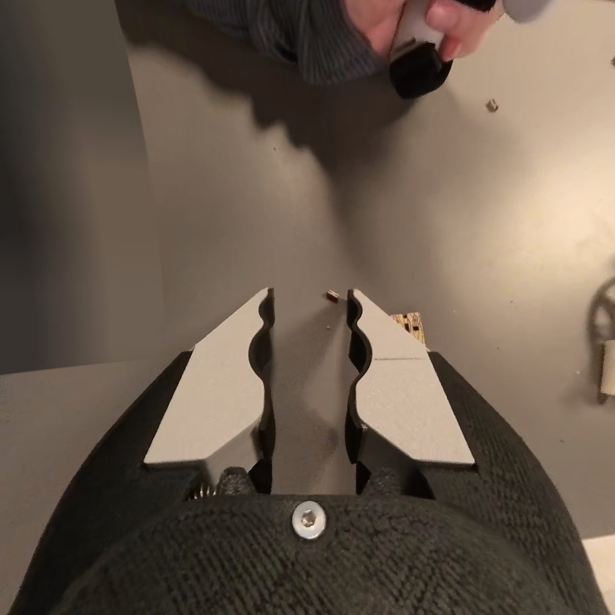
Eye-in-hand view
Compute the depth of pixel (433, 405) in camera coordinates.
=> 2.9 inches
Which one is closer up, pixel (406, 293) or pixel (118, 537)?
=> Pixel (118, 537)
Estimate the camera's range to pixel (70, 610).
=> 1.6 inches
Estimate how far from the lens pixel (376, 268) is.
=> 6.4 inches
Can you measure pixel (433, 405) to pixel (439, 72)?
=> 7.3 inches
What is the true 3D distance from pixel (376, 268) to pixel (456, 406)?
=> 3.9 inches
